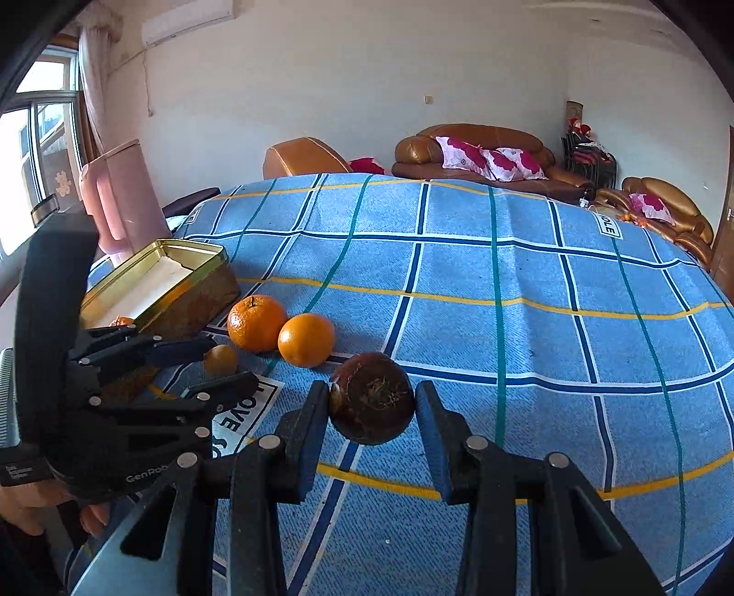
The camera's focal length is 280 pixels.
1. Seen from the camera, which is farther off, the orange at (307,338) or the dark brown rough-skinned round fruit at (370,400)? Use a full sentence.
Of the two, the orange at (307,338) and the dark brown rough-skinned round fruit at (370,400), the farther is the orange.
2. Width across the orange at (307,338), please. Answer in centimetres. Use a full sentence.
The real width of the orange at (307,338) is roughly 3.6 cm.
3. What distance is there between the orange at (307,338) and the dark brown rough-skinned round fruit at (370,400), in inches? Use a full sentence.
The segment joining the orange at (307,338) and the dark brown rough-skinned round fruit at (370,400) has a length of 3.0 in.
